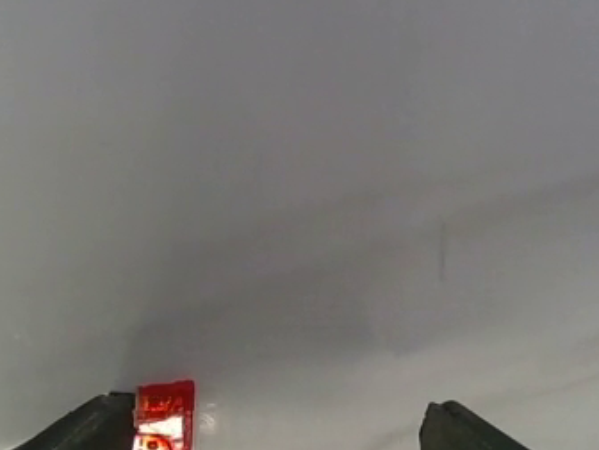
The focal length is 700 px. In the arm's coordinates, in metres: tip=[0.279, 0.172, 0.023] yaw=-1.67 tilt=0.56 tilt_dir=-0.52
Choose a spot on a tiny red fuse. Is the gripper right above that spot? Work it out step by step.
Tiny red fuse: at (164, 406)
Spot straight below the gripper: (253, 392)
Error right in the picture ≈ -0.020 m
Error up in the picture ≈ 0.000 m
Picture right, in the arm's axes = (cos(yaw), sin(yaw)) = (cos(-1.67), sin(-1.67)) = (-0.099, -0.995)
Picture up, in the arm's axes = (-sin(yaw), cos(yaw)) = (0.995, -0.099)
Move = error right * picture right + error up * picture up = -0.020 * (-0.099, -0.995) + 0.000 * (0.995, -0.099) = (0.002, 0.020) m
Target = tip + move = (0.279, 0.172) + (0.002, 0.020) = (0.281, 0.192) m
Length of the move = sqrt(0.002^2 + 0.020^2) = 0.02010 m
Lined up (within 0.02 m)? 0.02010 >= 0.02, so no
